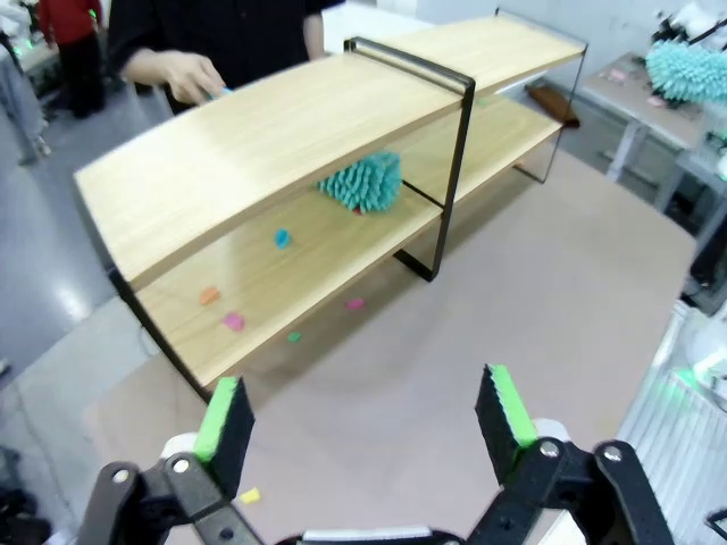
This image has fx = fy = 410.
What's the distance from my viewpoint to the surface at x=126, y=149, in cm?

Looks like 37.2 cm.

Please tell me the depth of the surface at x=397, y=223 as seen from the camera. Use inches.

Roughly 21.9 in from the viewpoint.

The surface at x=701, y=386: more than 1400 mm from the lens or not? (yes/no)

no

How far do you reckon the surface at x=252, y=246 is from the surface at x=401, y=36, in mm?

About 391 mm apart.

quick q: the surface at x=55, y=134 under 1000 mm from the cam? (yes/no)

no

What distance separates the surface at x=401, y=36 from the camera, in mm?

The depth is 561 mm.

